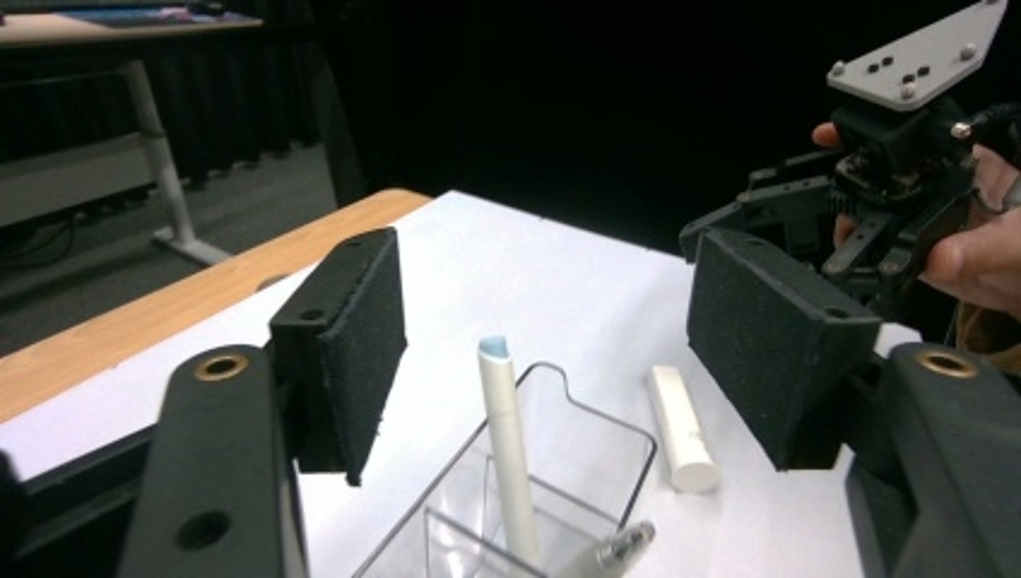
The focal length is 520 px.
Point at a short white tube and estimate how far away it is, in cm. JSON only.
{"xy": [680, 427], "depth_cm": 31.5}
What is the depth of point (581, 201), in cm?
90.6
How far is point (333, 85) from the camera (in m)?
1.382
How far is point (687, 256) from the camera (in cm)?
32.9
